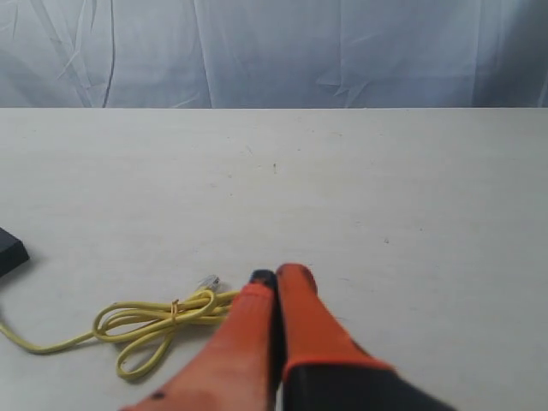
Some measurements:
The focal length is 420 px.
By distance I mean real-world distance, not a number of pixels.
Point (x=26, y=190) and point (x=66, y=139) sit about 13 centimeters from each other.
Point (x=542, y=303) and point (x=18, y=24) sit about 93 centimeters from each other.
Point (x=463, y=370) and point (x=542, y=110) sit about 47 centimeters from each other.
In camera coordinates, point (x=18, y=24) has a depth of 80 centimeters.
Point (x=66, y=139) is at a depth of 62 centimeters.
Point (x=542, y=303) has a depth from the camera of 33 centimeters.
